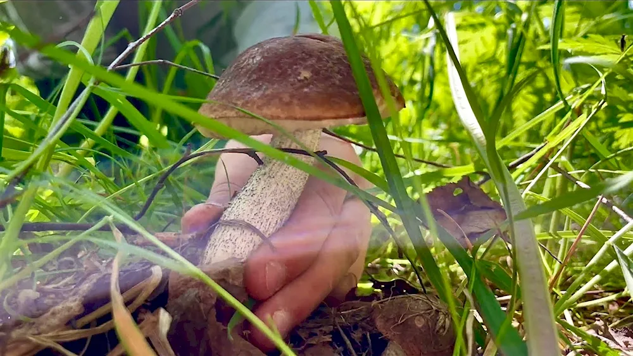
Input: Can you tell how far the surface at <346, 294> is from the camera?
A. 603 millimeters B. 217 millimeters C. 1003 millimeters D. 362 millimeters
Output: B
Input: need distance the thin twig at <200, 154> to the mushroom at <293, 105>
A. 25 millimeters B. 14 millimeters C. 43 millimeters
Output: C
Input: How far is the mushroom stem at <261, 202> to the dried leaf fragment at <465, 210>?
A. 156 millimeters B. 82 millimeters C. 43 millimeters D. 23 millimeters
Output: B
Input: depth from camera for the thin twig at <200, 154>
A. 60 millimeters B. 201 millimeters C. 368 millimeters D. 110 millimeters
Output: B
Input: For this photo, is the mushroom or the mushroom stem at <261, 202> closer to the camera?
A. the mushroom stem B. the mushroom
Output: B
